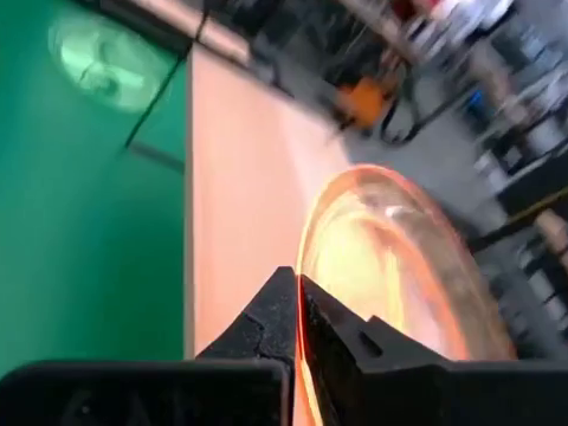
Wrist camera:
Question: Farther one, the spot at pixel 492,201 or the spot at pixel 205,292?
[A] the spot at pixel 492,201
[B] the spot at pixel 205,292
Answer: A

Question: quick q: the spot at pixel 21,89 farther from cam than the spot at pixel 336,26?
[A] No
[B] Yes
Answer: A

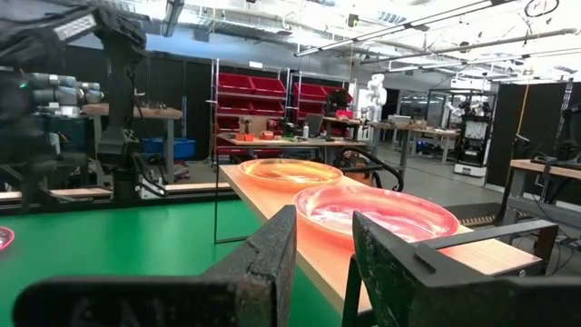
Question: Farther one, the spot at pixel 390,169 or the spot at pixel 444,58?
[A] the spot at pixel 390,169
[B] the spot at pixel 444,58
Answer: B

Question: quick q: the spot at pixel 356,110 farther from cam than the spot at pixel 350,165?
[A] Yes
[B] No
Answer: A

